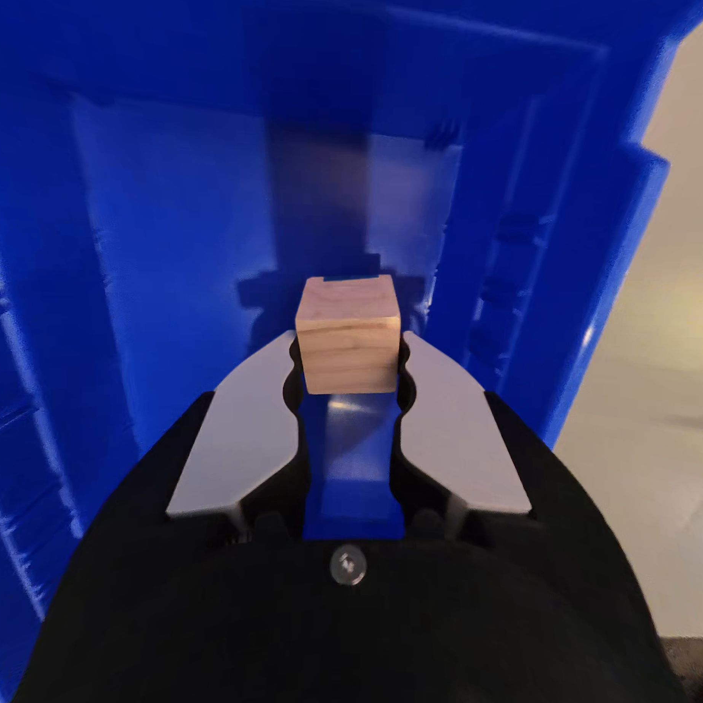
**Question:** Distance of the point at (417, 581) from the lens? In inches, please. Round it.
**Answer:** 2 in.

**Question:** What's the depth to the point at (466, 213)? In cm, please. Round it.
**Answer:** 14 cm.

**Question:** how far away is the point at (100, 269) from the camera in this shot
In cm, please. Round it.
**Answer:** 16 cm.

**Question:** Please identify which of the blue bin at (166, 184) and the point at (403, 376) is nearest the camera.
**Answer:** The point at (403, 376).

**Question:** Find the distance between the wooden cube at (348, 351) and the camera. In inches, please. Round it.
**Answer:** 5 in.

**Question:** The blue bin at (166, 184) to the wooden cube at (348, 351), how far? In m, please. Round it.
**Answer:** 0.13 m.

